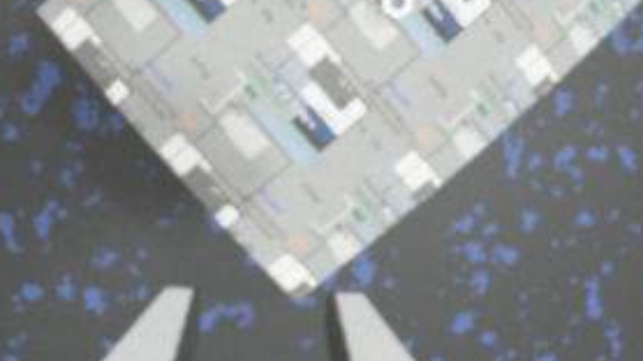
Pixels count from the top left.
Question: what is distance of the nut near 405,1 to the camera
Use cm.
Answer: 22.1cm

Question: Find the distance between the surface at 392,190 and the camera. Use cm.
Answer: 24.3cm

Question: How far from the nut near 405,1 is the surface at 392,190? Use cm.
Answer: 7.1cm

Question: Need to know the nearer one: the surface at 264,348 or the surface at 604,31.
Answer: the surface at 604,31

